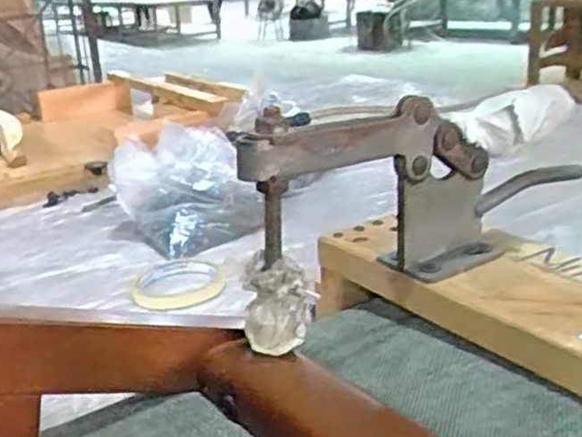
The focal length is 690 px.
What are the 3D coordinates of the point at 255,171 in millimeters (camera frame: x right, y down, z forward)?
(-18, -23, 344)

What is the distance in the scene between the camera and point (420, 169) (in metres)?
0.413

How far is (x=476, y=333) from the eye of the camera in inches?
15.59

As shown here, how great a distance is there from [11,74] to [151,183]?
173.4 cm

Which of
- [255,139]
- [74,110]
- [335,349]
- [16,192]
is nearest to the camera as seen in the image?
[255,139]

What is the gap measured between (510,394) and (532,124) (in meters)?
0.181

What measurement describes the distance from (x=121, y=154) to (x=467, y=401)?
577mm

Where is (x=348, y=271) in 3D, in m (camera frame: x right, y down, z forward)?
(0.039, 0.037, 0.477)

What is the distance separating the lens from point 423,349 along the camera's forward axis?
1.341 ft

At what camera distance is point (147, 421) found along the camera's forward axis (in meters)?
0.367

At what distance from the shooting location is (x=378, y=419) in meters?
0.315

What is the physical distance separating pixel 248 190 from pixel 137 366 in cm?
45.4

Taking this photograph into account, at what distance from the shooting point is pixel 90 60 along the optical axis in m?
2.461

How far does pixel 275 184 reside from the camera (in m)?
0.353

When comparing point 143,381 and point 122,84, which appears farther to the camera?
point 122,84

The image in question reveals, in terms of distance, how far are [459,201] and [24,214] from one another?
0.682m

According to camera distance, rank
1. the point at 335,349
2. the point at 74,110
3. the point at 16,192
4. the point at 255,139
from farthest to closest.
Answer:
the point at 74,110
the point at 16,192
the point at 335,349
the point at 255,139

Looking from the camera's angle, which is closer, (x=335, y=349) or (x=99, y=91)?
(x=335, y=349)

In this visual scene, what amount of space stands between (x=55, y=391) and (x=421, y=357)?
0.203 metres

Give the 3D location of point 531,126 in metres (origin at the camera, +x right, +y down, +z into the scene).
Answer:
(0.154, -0.059, 0.448)

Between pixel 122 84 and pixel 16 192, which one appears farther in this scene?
pixel 122 84

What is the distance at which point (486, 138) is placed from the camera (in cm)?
44.0

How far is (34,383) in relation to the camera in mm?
341
